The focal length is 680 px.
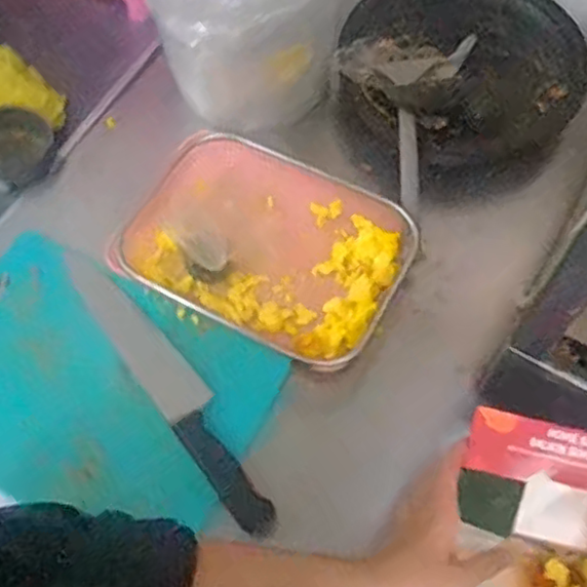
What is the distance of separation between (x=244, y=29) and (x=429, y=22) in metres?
0.281

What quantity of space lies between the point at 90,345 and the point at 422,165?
42.1 centimetres

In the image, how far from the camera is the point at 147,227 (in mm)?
759

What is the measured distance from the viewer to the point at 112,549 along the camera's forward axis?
1.464 feet

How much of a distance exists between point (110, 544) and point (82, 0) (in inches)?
32.28

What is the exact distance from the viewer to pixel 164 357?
71.0cm

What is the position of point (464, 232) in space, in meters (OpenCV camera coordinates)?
(0.195, -0.070, 0.779)

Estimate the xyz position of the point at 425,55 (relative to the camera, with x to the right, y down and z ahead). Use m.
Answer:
(0.158, -0.285, 0.813)

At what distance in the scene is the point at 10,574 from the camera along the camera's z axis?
421 millimetres

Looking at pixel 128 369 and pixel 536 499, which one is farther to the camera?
pixel 128 369

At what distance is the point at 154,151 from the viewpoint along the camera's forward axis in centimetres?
80.7

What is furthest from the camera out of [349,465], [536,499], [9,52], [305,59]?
[9,52]

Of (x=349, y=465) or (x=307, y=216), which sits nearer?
(x=349, y=465)

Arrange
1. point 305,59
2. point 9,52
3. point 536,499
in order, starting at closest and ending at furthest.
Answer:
point 536,499
point 305,59
point 9,52

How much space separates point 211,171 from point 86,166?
165mm

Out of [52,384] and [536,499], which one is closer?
[536,499]

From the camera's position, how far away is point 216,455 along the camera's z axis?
660 mm

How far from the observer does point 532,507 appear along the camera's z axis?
1.882 ft

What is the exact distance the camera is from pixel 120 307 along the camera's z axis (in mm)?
728

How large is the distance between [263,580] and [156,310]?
0.336 metres

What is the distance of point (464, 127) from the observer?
789 mm

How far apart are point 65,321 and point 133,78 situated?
37.5cm

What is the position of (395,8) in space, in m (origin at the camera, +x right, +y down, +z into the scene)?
(0.128, -0.356, 0.845)
